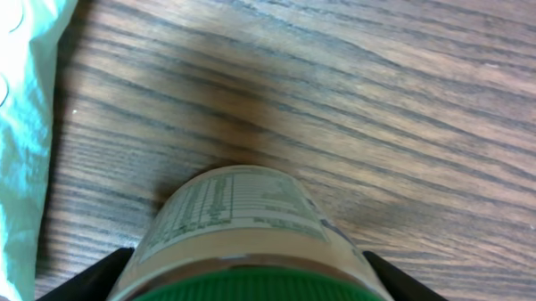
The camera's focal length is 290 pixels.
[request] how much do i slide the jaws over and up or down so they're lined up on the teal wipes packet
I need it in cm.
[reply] left by 5.5 centimetres; up by 7.1 centimetres
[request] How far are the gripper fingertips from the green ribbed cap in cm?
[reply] 4.4 centimetres
